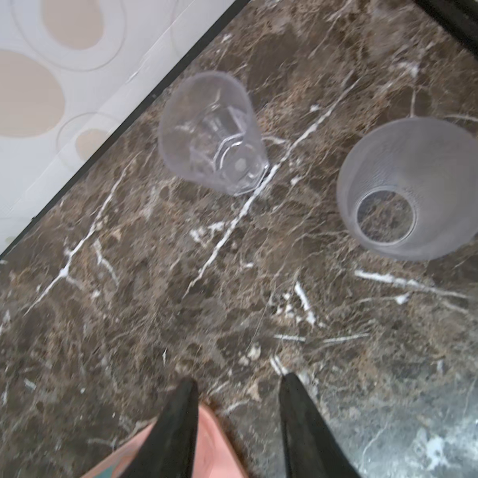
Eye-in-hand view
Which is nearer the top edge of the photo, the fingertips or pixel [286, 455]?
the fingertips
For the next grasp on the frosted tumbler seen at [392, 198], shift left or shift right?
right
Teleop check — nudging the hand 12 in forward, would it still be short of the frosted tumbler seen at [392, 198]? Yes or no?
no
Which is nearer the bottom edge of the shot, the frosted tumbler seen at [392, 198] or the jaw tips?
the jaw tips
